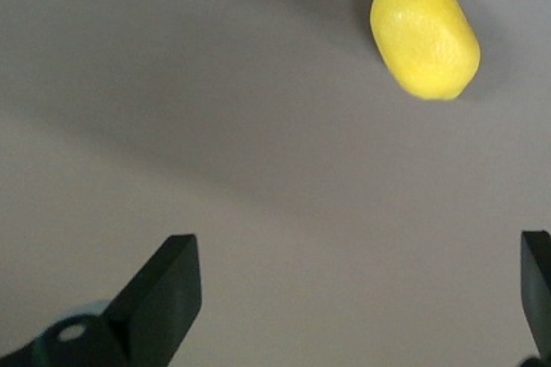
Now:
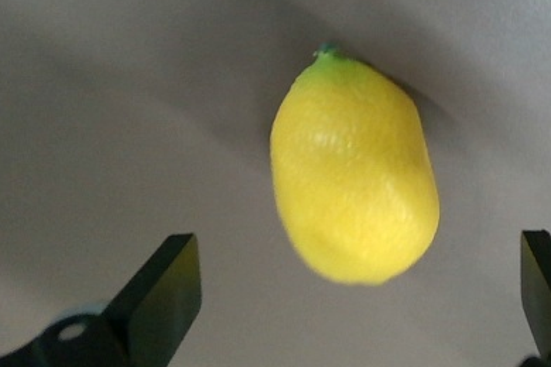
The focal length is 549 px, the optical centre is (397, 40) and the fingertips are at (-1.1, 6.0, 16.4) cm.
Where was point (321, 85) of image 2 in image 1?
out of view
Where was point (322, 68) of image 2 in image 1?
out of view
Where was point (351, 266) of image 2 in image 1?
[433, 83]
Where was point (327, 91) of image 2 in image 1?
out of view
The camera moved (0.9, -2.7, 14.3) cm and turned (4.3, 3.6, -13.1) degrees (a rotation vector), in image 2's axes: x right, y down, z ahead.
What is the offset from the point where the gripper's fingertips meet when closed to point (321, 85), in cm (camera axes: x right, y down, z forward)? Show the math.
In image 1: out of view, so can't triangulate
Depth by eye ≈ 20.1 cm
Right of the camera = (x − centre x) × depth / focal length = (321 − 397) × 20.1 / 549 = -2.8 cm
Down from the camera = (y − centre y) × depth / focal length = (85 − 40) × 20.1 / 549 = 1.6 cm
Offset = (right, down, depth) − fingertips = (-2.8, 1.6, 20.1) − (-1.1, 6.0, 16.4) = (-1.7, -4.4, 3.7) cm
Between the fingers? no
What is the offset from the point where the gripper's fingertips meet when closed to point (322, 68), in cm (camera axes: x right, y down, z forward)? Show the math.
In image 1: out of view, so can't triangulate
Depth by eye ≈ 21.0 cm
Right of the camera = (x − centre x) × depth / focal length = (322 − 397) × 21.0 / 549 = -2.9 cm
Down from the camera = (y − centre y) × depth / focal length = (68 − 40) × 21.0 / 549 = 1.1 cm
Offset = (right, down, depth) − fingertips = (-2.9, 1.1, 21.0) − (-1.1, 6.0, 16.4) = (-1.8, -4.9, 4.6) cm
Between the fingers? no
